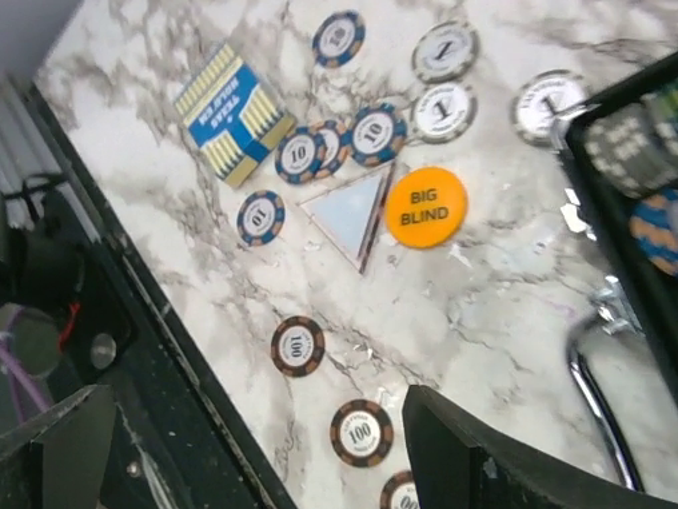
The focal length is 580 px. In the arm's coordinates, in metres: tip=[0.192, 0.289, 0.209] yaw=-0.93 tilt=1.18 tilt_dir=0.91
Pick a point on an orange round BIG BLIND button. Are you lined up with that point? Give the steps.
Orange round BIG BLIND button: pixel (425, 213)
Going straight down, the gripper lands at: (473, 428)
Offset right in the picture ≈ -0.015 m
Offset up in the picture ≈ 0.125 m
Picture right, in the arm's axes = (cos(yaw), sin(yaw)) = (cos(-0.93), sin(-0.93)) = (0.598, -0.802)
Picture up, in the arm's axes = (-sin(yaw), cos(yaw)) = (0.802, 0.598)
Move = offset right × picture right + offset up × picture up = -0.015 × (0.598, -0.802) + 0.125 × (0.802, 0.598) = (0.091, 0.087) m
Target = tip + move = (0.192, 0.289) + (0.091, 0.087) = (0.283, 0.376) m
Length of the move = √(0.091² + 0.087²) = 0.126 m
Lined up (within 0.02 m)? 0.126 ≥ 0.02, so no
